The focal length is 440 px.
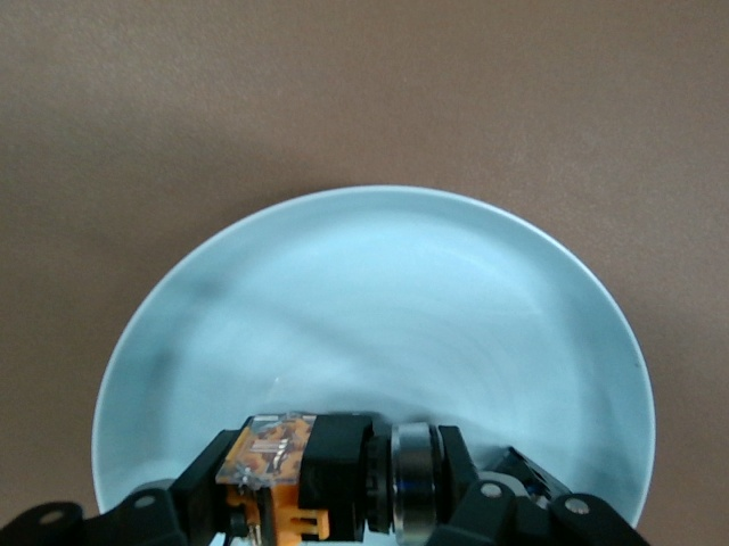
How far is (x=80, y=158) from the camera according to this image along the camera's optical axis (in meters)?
0.140

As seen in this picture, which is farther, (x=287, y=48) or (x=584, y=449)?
(x=584, y=449)

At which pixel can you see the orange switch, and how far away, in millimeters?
(273, 477), 122 millimeters

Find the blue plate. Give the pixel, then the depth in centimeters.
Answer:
(376,296), 15.2 centimeters

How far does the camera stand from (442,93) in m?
0.142

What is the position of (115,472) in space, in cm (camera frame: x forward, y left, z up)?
(14.5, 8.3, -6.4)

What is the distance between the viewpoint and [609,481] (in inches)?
6.23

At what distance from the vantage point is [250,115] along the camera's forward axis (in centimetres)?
14.0

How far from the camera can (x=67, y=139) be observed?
0.457 ft

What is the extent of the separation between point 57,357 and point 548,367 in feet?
0.568

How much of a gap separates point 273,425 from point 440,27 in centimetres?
13.8

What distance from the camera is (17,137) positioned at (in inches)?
5.45

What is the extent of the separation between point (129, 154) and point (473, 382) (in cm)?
14.0

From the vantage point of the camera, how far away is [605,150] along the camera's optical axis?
5.82 inches

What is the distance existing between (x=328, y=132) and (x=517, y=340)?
9.7 cm

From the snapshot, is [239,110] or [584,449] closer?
[239,110]

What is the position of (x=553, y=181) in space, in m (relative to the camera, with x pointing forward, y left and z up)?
(0.149, -0.063, 0.033)

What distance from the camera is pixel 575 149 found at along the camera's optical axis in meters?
0.147
